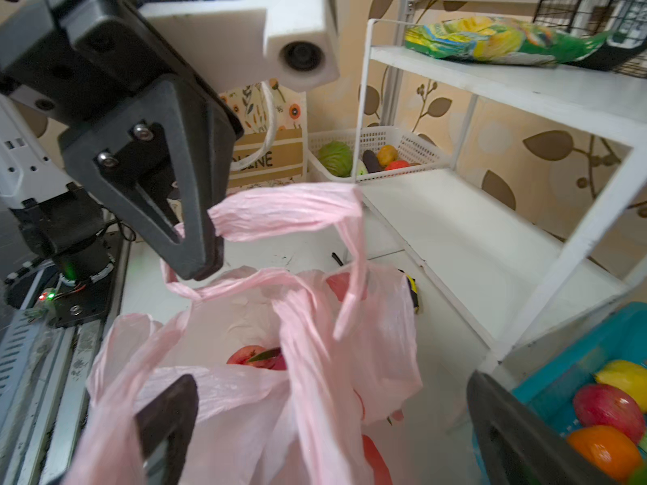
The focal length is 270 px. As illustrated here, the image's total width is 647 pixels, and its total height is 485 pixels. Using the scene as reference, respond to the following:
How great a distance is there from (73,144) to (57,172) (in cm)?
34.3

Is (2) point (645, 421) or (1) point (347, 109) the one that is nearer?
(2) point (645, 421)

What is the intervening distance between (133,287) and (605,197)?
0.58 m

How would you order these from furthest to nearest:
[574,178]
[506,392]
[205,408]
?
[574,178]
[205,408]
[506,392]

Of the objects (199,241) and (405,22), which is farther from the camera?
(405,22)

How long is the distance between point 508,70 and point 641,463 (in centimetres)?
37.0

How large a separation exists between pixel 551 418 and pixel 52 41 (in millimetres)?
519

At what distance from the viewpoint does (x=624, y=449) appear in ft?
0.85

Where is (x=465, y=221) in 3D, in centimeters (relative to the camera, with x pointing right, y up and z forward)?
(19.5, 2.7, 36.3)

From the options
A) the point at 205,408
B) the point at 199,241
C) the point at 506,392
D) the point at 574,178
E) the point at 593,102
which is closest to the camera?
the point at 506,392

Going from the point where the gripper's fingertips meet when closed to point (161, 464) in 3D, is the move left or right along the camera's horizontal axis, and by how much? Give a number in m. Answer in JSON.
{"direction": "left", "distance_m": 0.050}

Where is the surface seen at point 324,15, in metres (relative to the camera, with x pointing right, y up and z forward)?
(0.001, 0.088, 0.110)

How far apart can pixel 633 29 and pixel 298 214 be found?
1.327 feet

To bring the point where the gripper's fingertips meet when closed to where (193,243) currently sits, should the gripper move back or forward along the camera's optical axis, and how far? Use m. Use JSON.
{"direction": "forward", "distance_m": 0.025}

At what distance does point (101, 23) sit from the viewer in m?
0.10

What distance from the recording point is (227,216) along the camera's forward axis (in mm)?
119

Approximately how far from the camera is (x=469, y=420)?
1.089ft

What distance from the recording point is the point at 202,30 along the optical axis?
12.6 centimetres

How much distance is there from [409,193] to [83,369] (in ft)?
1.62

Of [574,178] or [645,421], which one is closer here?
[645,421]

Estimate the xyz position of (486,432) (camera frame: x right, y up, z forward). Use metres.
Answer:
(0.049, -0.054, 0.081)

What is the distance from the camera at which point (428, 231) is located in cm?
34.1

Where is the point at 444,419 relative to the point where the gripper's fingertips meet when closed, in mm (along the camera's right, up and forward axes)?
(146, -155, 237)

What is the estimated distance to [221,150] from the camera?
0.459 ft

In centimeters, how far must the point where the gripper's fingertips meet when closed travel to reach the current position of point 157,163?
12.9

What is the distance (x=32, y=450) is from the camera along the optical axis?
30.4 cm

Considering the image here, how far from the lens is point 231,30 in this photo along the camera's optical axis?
4.92 inches
